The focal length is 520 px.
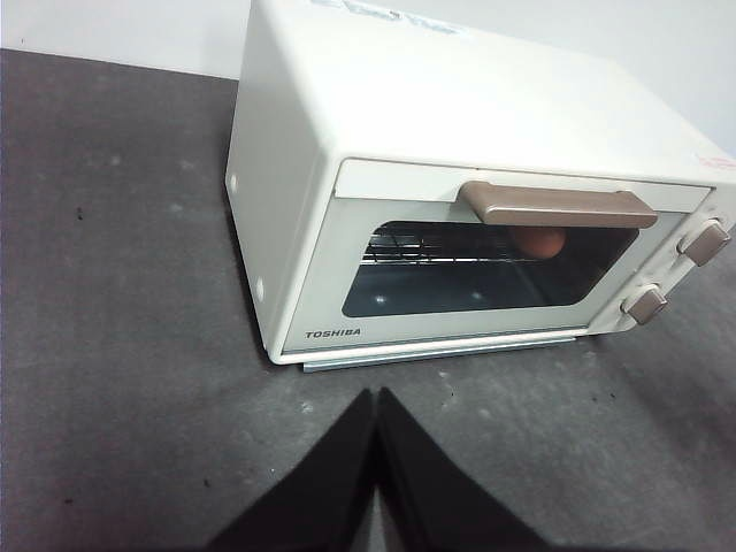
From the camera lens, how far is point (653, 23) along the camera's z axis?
29.38 inches

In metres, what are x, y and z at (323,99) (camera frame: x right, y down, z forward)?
(-0.028, -0.093, 0.274)

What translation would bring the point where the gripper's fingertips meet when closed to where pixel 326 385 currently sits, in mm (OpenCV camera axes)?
(-39, 54, 274)

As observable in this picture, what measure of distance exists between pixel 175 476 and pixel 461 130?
0.876ft

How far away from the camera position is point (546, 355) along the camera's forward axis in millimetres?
498

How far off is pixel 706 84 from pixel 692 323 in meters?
0.454

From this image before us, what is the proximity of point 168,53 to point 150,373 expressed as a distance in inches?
17.79

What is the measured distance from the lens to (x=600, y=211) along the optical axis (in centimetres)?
30.6

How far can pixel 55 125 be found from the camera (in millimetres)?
515

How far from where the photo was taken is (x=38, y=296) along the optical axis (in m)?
0.375

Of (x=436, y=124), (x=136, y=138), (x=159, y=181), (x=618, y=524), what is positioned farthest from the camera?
(x=136, y=138)

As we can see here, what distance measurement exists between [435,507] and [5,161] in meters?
0.528

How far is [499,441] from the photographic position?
0.411m

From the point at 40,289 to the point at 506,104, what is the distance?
0.354m

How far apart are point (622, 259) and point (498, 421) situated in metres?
0.163

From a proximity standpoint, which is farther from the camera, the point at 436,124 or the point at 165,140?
the point at 165,140

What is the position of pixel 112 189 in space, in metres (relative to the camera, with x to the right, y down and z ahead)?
(-0.240, -0.080, 0.477)

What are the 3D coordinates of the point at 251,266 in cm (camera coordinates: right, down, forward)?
(-9.5, -0.8, 39.5)

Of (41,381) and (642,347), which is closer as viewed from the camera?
(41,381)

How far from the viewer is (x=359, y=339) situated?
14.97 inches

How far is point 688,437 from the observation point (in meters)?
0.481

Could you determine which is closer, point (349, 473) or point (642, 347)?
point (349, 473)

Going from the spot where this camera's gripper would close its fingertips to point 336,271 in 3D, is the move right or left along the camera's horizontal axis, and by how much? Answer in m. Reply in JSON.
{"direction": "left", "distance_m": 0.025}

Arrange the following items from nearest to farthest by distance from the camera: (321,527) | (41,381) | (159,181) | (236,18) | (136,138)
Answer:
1. (321,527)
2. (41,381)
3. (159,181)
4. (136,138)
5. (236,18)

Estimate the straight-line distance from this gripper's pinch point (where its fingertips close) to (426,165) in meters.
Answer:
0.173

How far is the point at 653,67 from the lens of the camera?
0.798 m

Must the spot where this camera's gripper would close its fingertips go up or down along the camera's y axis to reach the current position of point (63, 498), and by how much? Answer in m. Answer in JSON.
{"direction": "down", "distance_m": 0.094}
